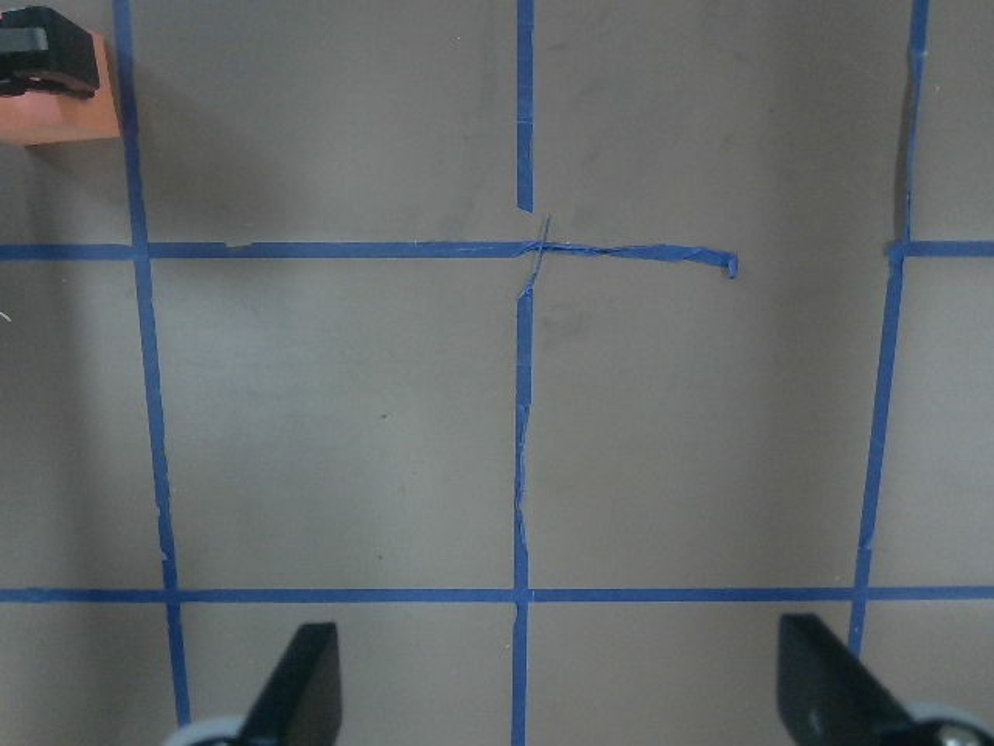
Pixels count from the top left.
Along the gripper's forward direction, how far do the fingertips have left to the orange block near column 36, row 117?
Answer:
24.5 cm
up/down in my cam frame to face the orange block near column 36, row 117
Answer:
Up
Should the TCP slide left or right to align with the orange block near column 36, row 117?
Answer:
Left
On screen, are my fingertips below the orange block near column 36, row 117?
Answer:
Yes
